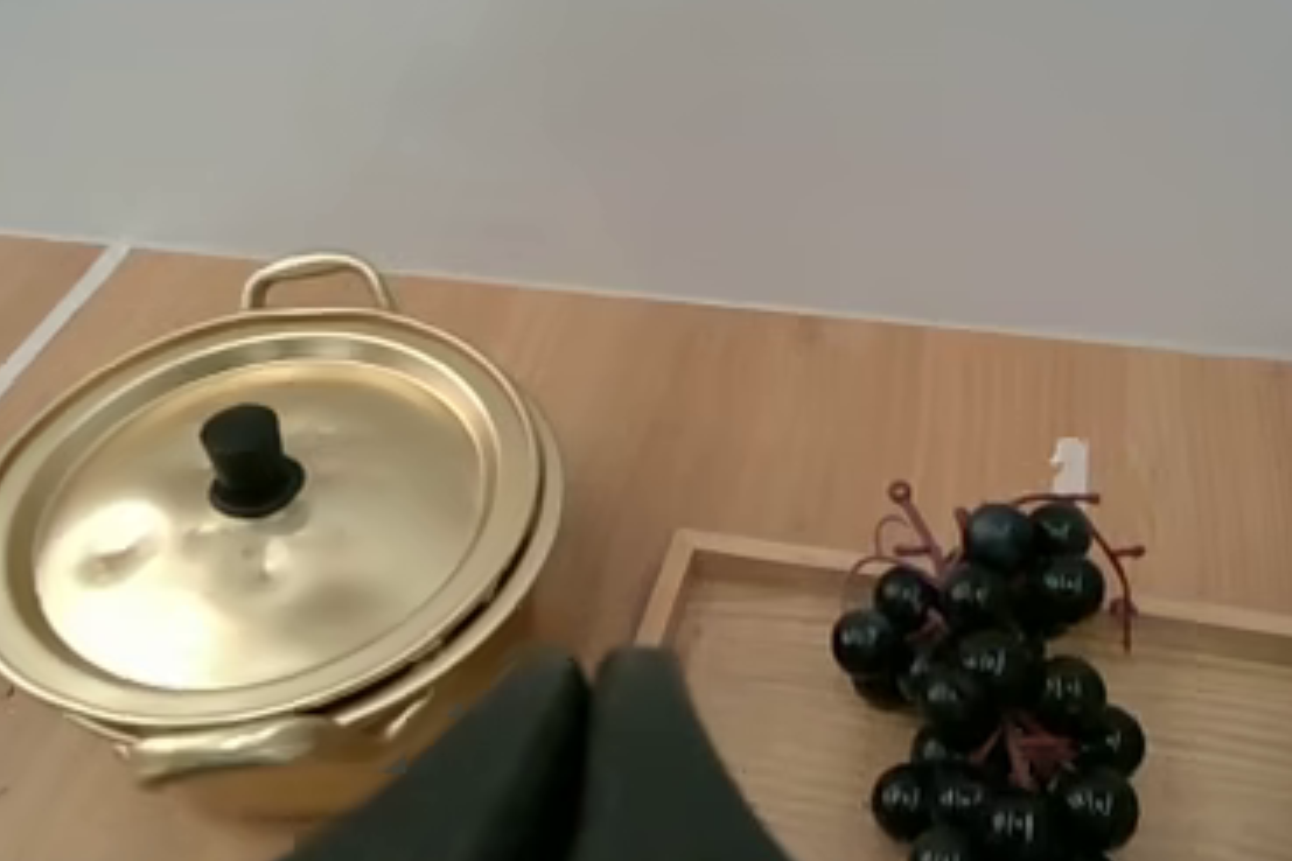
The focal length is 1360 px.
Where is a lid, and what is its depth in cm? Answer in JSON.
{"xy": [278, 498], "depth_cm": 39.9}
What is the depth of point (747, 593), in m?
0.453
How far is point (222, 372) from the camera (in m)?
0.456
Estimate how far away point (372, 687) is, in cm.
36.2
